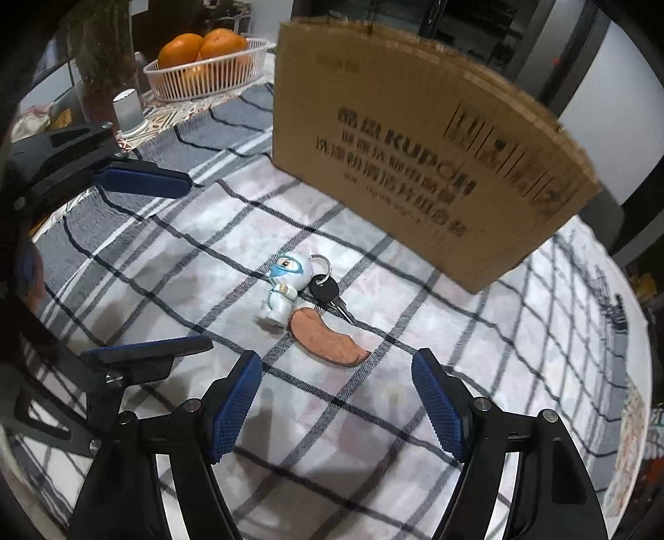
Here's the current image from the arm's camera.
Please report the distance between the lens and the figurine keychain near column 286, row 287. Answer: 152 mm
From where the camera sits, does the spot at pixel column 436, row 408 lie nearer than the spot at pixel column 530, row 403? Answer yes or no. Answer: yes
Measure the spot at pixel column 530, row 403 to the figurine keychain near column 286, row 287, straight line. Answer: 234 mm
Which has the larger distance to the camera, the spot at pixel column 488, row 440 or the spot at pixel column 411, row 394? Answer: the spot at pixel column 411, row 394
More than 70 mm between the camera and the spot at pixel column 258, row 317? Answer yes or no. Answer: yes
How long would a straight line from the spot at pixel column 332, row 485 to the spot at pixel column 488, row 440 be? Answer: 113 mm
